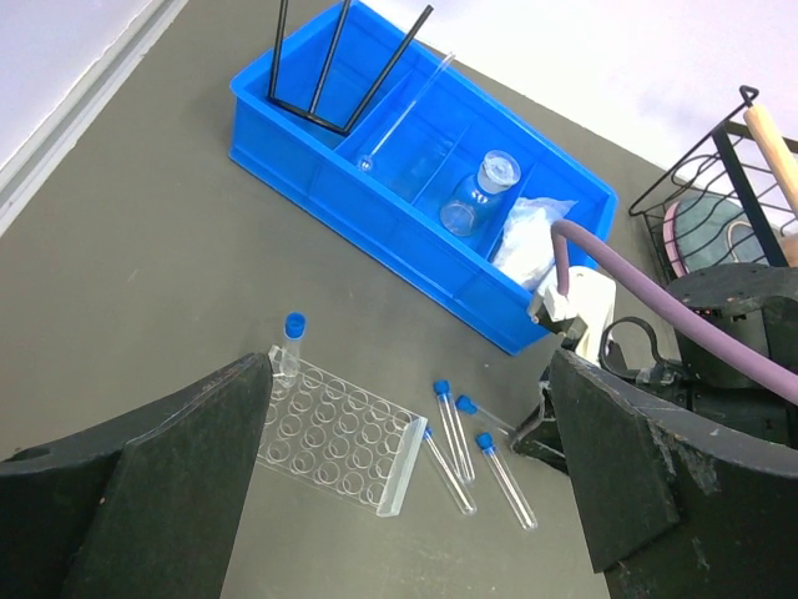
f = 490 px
Query: The blue cap located at (294, 321): which way does the blue-capped test tube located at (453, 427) have to move to get there, right or left?
Result: Left.
Query: Judging by the picture, is the gripper right of the blue plastic bin located at (383, 211) or left of it?
Result: Right.
Query: To get to the blue plastic bin located at (383, 211), what vertical direction in the photo does the blue cap located at (294, 321) need to move in?
Result: Up.
Query: Compared to the blue-capped test tube, is the blue plastic bin located at (383, 211) down or up on screen?
Result: Up.
Query: With a forward move of 11 centimeters, do the fingertips end up short of where they'd be level with the blue plastic bin located at (383, 211)? Yes or no?
Result: Yes.
